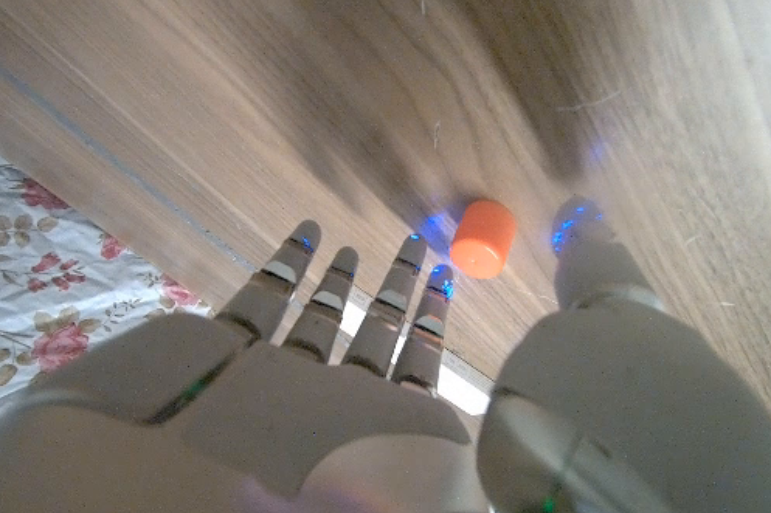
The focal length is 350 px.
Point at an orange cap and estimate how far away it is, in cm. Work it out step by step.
Location: (486, 231)
Opposite edges: (458, 230), (509, 248)
Size in pixels = sqrt((509 - 458)^2 + (248 - 230)^2) = 54 px
Real size: about 2.4 cm
Distance from the camera = focal length * real size / size in pixels = 350 * 2.4 / 54 = 15.6 cm
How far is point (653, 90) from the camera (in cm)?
10.7
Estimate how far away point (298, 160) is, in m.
0.203
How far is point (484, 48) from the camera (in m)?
0.119
